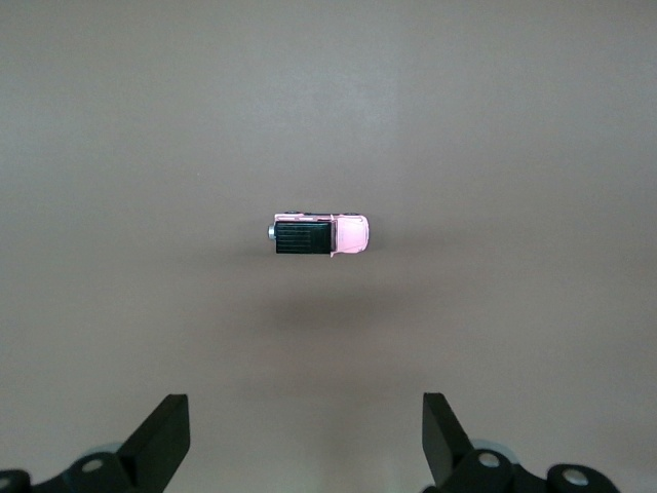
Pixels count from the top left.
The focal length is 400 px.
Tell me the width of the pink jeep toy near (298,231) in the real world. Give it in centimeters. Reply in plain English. It's about 5.2 centimetres across.
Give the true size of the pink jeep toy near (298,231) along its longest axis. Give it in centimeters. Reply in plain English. 12.7 centimetres or so.
